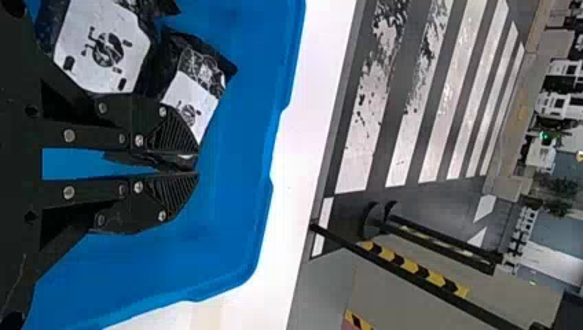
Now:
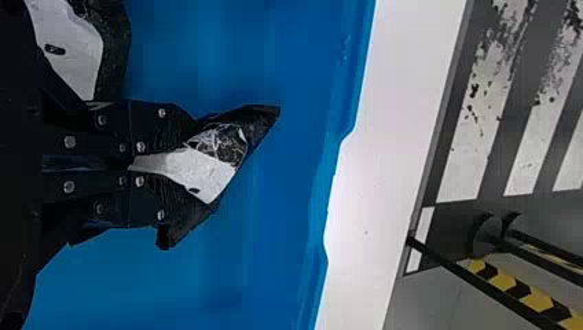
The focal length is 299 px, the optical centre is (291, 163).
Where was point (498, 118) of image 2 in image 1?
[379, 123]
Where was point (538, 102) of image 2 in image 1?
[406, 112]
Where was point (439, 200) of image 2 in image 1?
[337, 191]
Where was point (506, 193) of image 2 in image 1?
[387, 184]
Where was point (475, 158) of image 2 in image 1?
[363, 156]
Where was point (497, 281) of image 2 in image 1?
[383, 254]
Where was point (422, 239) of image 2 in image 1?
[324, 226]
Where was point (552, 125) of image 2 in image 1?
[416, 131]
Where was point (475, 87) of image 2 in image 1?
[362, 96]
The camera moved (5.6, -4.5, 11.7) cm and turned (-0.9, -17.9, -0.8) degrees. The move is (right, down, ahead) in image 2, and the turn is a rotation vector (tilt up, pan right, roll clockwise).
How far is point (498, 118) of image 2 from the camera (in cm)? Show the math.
Match in image 1: (379, 123)
Lens distortion: small
Without the rotation = (379, 123) rotated by (0.9, 17.9, 0.8) degrees = (496, 113)
Disparity in y = 113 - 118 = -5 px, too small to triangulate
Depth: about 173.2 cm
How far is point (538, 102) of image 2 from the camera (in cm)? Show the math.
Match in image 1: (406, 112)
Lens distortion: small
Without the rotation = (406, 112) rotated by (0.9, 17.9, 0.8) degrees = (534, 99)
Disparity in x = 534 - 538 = -4 px, too small to triangulate
Depth: about 189.1 cm
